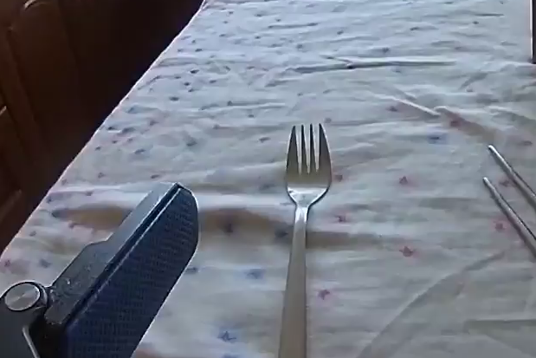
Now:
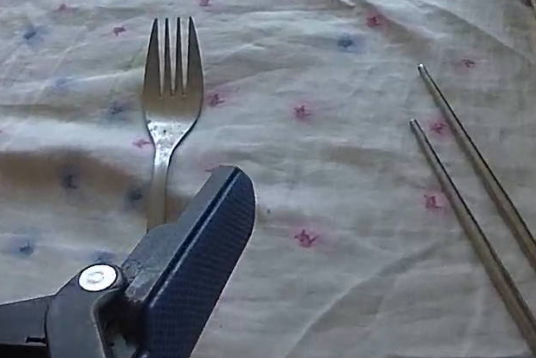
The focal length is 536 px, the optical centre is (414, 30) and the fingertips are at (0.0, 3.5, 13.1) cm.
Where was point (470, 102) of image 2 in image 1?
[528, 166]
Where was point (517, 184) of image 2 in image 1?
out of view
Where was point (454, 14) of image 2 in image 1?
[515, 113]
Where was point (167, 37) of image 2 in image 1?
[303, 138]
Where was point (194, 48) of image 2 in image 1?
[323, 145]
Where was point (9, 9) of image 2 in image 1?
[171, 128]
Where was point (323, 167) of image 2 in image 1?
[420, 210]
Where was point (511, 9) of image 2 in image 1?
out of view
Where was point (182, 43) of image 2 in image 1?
[314, 142]
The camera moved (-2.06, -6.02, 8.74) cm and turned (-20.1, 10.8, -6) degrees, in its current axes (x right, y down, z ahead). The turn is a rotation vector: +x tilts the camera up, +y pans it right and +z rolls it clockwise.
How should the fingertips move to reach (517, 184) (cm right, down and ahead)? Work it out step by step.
Same point in image 1: out of view, so can't triangulate
Depth by eye ≈ 21.0 cm
Right of the camera ≈ 4.2 cm
Down from the camera ≈ 6.3 cm
From the fingertips = (right, down, depth) - fingertips = (4.2, 6.3, 21.0) - (0.0, 3.5, 13.1) = (4.2, 2.8, 7.9) cm
Between the fingers? no
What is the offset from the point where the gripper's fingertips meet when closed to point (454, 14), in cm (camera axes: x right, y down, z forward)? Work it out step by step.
Same point in image 1: (515, 113)
Lens distortion: small
Corrected for the turn = (515, 113) rotated by (20.1, -10.8, 6) degrees = (413, -72)
Disparity in y = -72 - 14 = -86 px
Pixels from centre = -72 - 30 = -102 px
Depth = (focal length × move down - pixels from centre × move ahead) / disparity = (536 × (-6.02) - (-102) × 8.74) / (-86) = (-3226.72 - (-891.48)) / (-86) = -2335.24 / (-86) = 27.2 cm
Right of the camera = (x - centre x) × depth / focal length = (454 - 414) × 27.2 / 536 = 2.0 cm
Down from the camera = (y - centre y) × depth / focal length = (14 - 30) × 27.2 / 536 = -0.8 cm
From the fingertips = (right, down, depth) - fingertips = (2.0, -0.8, 27.2) - (0.0, 3.5, 13.1) = (2.0, -4.3, 14.1) cm
Between the fingers? no
